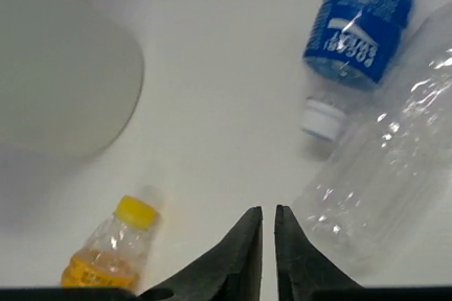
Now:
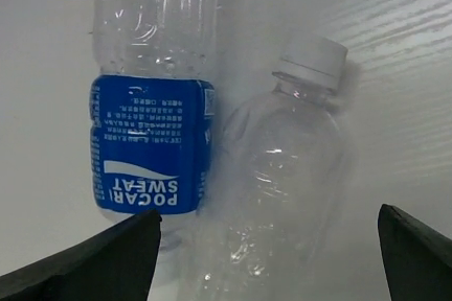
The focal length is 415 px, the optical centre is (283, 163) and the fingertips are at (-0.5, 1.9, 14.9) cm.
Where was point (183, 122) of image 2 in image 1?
[396, 9]
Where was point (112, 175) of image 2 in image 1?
[333, 29]
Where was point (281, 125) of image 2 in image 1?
out of view
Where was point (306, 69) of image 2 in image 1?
out of view
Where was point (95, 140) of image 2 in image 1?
[327, 7]
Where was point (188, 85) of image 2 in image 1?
out of view
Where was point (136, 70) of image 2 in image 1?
out of view
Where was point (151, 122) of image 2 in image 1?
out of view
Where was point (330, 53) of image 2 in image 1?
out of view
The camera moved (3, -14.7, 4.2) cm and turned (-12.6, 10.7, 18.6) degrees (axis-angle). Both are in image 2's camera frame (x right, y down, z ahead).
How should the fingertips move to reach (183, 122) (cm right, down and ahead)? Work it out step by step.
Match in image 1: (396, 9)
Lens distortion: small
With the camera's turn undone = (396, 9) rotated by (12.6, -10.7, -18.6) degrees = (250, -119)
Disparity in y = -119 - 122 = -241 px
Pixels from centre = -119 - 163 = -282 px
Depth = (focal length × move down - pixels from centre × move ahead) / disparity = (415 × (-14.7) - (-282) × 4.2) / (-241) = (-6100.5 - (-1184.4)) / (-241) = -4916.1 / (-241) = 20.4 cm
Right of the camera = (x - centre x) × depth / focal length = (183 - 283) × 20.4 / 415 = -4.9 cm
Down from the camera = (y - centre y) × depth / focal length = (122 - 163) × 20.4 / 415 = -2.0 cm
Offset = (right, down, depth) - fingertips = (-4.9, -2.0, 20.4) - (-0.5, 1.9, 14.9) = (-4.4, -3.9, 5.5) cm
Between the fingers? no
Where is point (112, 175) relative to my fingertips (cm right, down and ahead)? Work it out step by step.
Match in image 1: (333, 29)
Lens distortion: small
With the camera's turn undone = (333, 29) rotated by (12.6, -10.7, -18.6) degrees = (191, -78)
Disparity in y = -78 - 175 = -253 px
Pixels from centre = -78 - 163 = -241 px
Depth = (focal length × move down - pixels from centre × move ahead) / disparity = (415 × (-14.7) - (-241) × 4.2) / (-253) = (-6100.5 - (-1012.2)) / (-253) = -5088.3 / (-253) = 20.1 cm
Right of the camera = (x - centre x) × depth / focal length = (112 - 283) × 20.1 / 415 = -8.3 cm
Down from the camera = (y - centre y) × depth / focal length = (175 - 163) × 20.1 / 415 = 0.6 cm
Offset = (right, down, depth) - fingertips = (-8.3, 0.6, 20.1) - (-0.5, 1.9, 14.9) = (-7.8, -1.3, 5.2) cm
Between the fingers? no
